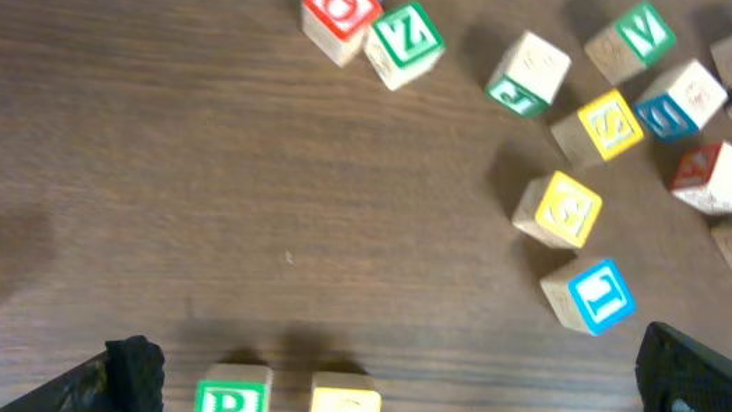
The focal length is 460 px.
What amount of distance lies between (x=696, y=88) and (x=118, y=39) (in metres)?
0.33

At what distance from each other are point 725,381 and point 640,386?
0.69 inches

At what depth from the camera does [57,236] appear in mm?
235

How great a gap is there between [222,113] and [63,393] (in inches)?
7.95

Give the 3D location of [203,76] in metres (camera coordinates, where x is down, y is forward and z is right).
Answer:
(-0.072, 0.252, -0.089)

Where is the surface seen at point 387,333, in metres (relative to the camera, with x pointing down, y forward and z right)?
(0.069, 0.249, 0.012)

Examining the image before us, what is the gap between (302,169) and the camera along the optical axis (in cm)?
25.3

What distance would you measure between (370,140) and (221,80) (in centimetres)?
8.9

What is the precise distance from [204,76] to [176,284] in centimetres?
11.3

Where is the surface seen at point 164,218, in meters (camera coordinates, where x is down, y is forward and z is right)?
(0.007, 0.242, -0.106)

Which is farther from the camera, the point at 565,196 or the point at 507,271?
the point at 507,271

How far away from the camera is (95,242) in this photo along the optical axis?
23.7cm

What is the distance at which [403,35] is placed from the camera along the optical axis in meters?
0.23

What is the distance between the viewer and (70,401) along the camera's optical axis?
67mm

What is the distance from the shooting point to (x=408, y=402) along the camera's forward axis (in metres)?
0.25

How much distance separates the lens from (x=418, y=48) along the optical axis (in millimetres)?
235

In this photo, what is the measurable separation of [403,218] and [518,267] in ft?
0.24

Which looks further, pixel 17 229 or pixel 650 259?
pixel 650 259

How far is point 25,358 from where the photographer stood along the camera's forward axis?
0.747ft

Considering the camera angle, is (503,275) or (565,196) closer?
(565,196)

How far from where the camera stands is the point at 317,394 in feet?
0.70
